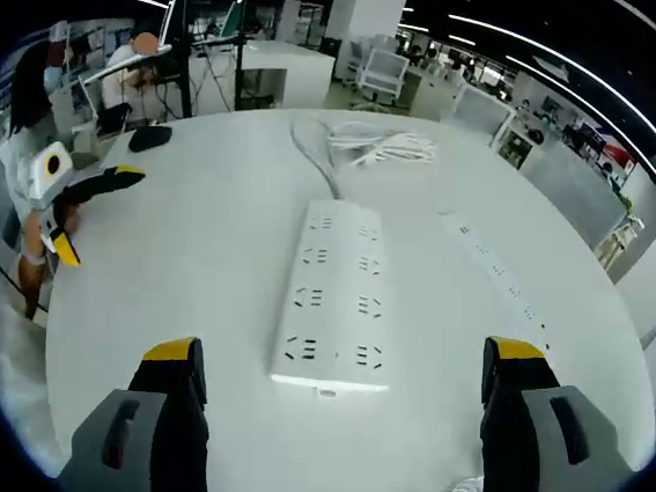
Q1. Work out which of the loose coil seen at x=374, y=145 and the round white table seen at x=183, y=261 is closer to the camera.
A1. round white table

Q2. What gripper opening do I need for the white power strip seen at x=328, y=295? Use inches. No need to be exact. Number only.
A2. 4

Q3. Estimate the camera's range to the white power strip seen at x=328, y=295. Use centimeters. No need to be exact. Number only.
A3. 21

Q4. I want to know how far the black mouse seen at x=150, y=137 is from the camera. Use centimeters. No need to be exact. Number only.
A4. 34

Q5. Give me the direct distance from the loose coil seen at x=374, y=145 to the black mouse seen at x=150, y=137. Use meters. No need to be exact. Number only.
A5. 0.44

